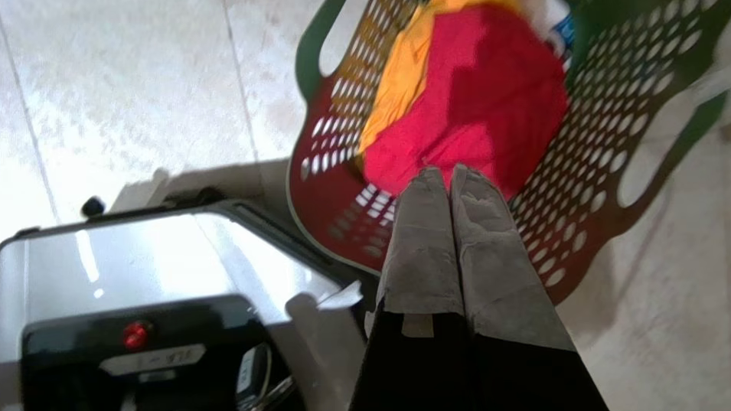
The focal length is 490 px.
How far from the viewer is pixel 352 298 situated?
514 millimetres

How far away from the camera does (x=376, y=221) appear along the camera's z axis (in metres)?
0.56

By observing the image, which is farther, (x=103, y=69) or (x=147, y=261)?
(x=103, y=69)

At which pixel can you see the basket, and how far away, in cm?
(605,116), 48.0 cm

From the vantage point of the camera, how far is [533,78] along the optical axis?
1.927ft

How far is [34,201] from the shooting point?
2.759 feet

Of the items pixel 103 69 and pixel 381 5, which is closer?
pixel 381 5

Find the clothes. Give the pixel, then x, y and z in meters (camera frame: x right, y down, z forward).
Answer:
(473, 92), at (0.129, -0.134, 0.578)

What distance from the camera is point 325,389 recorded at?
0.54 m

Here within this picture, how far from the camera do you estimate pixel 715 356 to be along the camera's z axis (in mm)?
724

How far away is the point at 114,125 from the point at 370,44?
0.49 meters

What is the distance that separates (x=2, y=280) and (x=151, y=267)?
6.69 inches

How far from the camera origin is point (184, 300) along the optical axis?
54.5cm

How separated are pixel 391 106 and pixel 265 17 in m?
0.27

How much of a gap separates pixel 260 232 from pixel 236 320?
105 mm

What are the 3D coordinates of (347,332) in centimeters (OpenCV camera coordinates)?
(-1.8, 13.3, 52.3)

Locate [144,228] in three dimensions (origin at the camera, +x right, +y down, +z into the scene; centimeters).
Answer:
(-22.7, 2.4, 53.1)

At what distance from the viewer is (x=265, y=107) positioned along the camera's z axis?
0.76 metres
